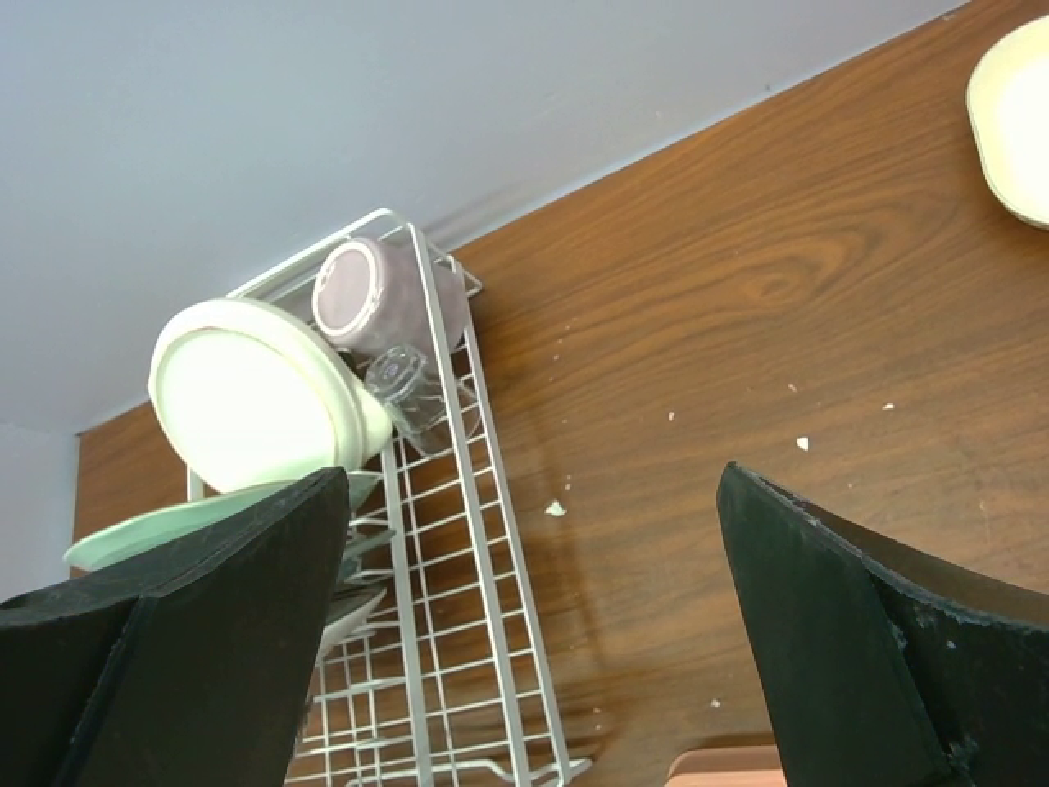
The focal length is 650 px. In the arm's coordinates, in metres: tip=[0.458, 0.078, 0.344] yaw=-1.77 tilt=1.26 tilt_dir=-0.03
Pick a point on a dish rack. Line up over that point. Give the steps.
Dish rack: pixel (443, 712)
Spot straight below the gripper: (770, 579)
Offset right in the picture ≈ -0.246 m
Offset up in the picture ≈ -0.089 m
Picture right, in the arm's axes = (cos(yaw), sin(yaw)) = (cos(-1.77), sin(-1.77)) = (-0.198, -0.980)
Picture up, in the arm's axes = (-sin(yaw), cos(yaw)) = (0.980, -0.198)
Move = offset right * picture right + offset up * picture up = -0.246 * (-0.198, -0.980) + (-0.089) * (0.980, -0.198) = (-0.039, 0.259) m
New position = tip + move = (0.458, 0.078) + (-0.039, 0.259) = (0.419, 0.337) m
Distance to move = sqrt((-0.039)^2 + 0.259^2) = 0.262 m
Lined up already (within 0.02 m)? 0.262 >= 0.02, so no
